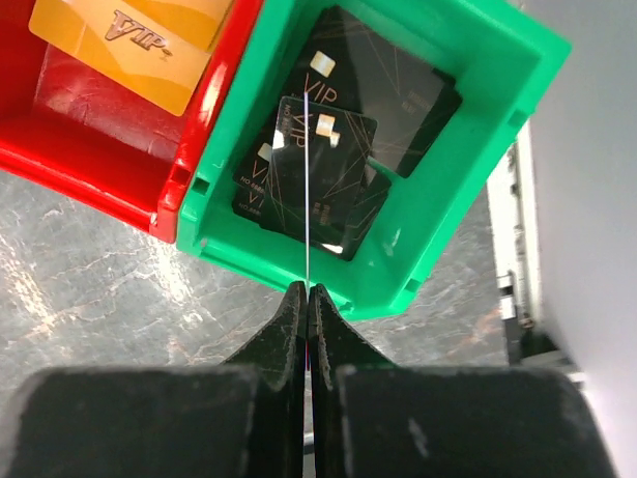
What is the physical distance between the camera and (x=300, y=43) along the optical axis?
0.726 ft

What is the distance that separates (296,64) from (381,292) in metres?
0.129

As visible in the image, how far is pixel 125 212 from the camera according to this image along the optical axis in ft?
0.725

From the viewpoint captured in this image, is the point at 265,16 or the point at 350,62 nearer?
the point at 265,16

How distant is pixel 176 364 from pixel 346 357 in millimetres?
263

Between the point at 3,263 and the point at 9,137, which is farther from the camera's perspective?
the point at 3,263

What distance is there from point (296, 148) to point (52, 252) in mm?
184

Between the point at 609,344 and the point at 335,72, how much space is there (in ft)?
0.813

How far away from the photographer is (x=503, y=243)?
0.300 meters

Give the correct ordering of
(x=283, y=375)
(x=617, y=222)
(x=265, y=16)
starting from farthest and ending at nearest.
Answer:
(x=617, y=222)
(x=265, y=16)
(x=283, y=375)

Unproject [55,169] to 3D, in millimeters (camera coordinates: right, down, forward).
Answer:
(-138, -36, 210)

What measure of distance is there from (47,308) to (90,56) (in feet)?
0.591

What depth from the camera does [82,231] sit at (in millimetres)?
267

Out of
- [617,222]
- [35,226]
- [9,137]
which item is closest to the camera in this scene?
[9,137]

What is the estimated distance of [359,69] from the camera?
21.4 cm

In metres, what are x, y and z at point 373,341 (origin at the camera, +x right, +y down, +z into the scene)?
(0.042, 0.078, 0.309)

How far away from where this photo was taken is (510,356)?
32.3 cm

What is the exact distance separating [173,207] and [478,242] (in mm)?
204

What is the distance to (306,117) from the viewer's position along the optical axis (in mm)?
212

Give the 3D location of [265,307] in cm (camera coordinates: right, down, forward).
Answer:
(-3.8, 4.9, 29.3)

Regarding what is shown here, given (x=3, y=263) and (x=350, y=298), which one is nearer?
(x=350, y=298)

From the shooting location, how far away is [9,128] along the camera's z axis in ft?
0.704

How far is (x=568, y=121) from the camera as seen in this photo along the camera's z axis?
0.253 m
